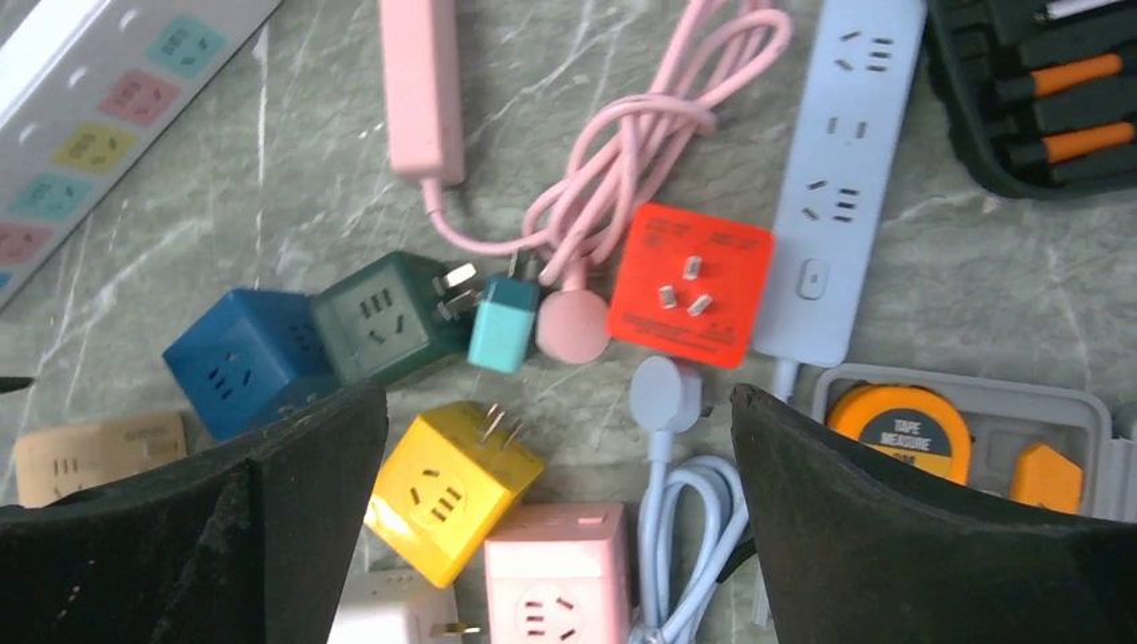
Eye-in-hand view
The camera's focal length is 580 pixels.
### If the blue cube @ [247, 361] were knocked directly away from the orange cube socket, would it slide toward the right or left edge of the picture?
left

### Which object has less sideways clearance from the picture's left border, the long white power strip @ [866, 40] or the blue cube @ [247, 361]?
the blue cube

